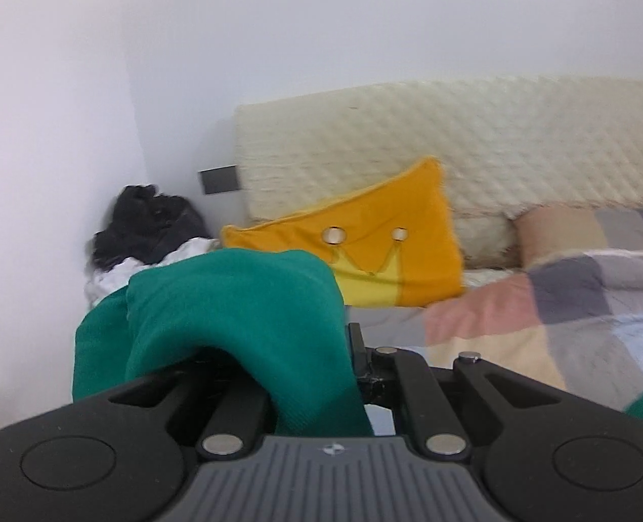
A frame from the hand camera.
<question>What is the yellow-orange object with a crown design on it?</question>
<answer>It is a pillow.</answer>
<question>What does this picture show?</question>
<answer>A black gripper holds a piece of green fabric in front of a bed with a padded headboard, a yellow-orange pillow and checked bedding, with dark and white cloth piled to the left.</answer>
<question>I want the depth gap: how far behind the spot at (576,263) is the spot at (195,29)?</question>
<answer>34.6 centimetres farther.</answer>
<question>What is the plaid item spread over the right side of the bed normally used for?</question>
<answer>Keeping warm in bed</answer>
